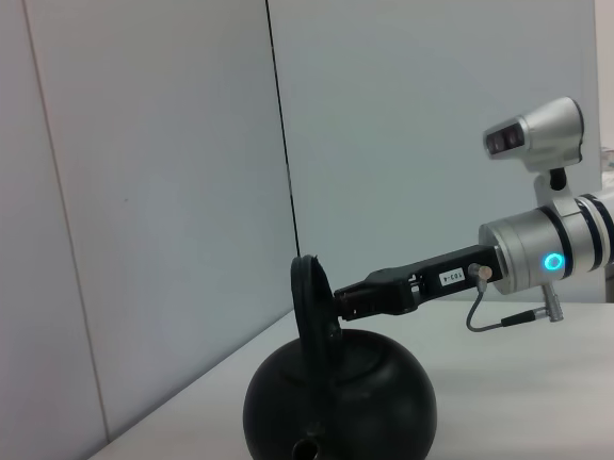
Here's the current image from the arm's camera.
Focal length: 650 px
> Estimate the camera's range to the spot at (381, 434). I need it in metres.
0.393 metres
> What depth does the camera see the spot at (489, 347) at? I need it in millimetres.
687 millimetres
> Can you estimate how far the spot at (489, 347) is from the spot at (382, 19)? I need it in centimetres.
41.3 centimetres
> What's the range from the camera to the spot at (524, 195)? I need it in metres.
0.790 metres
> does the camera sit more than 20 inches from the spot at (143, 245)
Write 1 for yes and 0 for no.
1
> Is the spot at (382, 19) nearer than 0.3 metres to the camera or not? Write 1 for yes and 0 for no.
0
